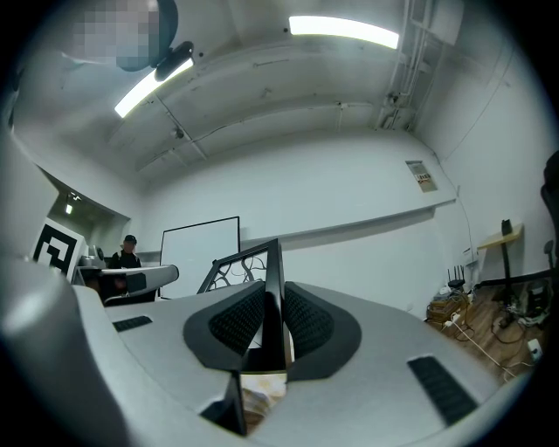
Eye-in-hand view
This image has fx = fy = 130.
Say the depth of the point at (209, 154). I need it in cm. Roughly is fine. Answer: 204 centimeters
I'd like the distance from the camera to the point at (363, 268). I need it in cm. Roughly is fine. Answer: 121 centimeters
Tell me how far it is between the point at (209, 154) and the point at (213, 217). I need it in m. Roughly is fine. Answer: 1.28 meters
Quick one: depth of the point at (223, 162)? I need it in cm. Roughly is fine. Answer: 191 centimeters
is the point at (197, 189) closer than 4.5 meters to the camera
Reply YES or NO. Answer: YES
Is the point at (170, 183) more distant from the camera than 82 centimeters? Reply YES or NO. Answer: YES
